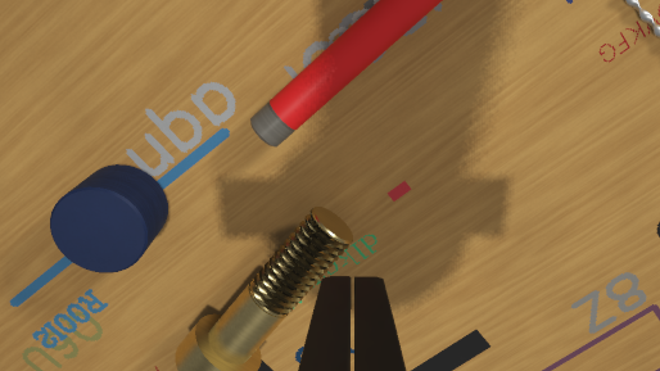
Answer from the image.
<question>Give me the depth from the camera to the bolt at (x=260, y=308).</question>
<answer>Looks like 19.6 centimetres.</answer>
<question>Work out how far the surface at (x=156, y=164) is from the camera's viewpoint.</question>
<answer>Roughly 20.3 centimetres.</answer>
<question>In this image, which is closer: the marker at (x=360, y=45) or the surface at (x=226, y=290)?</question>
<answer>That would be the marker at (x=360, y=45).</answer>
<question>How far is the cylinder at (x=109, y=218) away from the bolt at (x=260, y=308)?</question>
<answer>My estimate is 6.2 centimetres.</answer>
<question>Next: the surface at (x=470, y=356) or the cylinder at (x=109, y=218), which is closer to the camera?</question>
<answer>The cylinder at (x=109, y=218) is nearer the lens.</answer>
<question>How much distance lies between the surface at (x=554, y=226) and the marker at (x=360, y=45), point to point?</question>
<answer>Roughly 11.0 centimetres in a straight line.</answer>
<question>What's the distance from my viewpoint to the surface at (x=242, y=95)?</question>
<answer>About 19.2 centimetres from the camera.</answer>
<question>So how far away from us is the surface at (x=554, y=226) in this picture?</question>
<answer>Its depth is about 20.9 centimetres.</answer>
